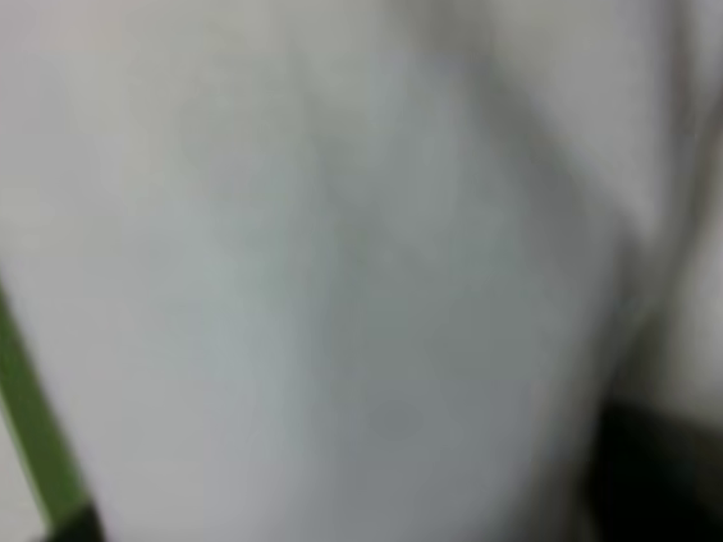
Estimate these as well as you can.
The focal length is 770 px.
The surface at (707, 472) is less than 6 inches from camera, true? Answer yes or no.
Yes.

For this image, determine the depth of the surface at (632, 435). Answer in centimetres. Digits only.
11.4

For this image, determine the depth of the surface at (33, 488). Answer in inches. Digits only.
9.1

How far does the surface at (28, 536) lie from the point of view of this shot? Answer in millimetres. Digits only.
89

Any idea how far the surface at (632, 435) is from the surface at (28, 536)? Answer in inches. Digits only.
3.2

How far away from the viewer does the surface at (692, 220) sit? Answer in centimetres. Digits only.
21.8

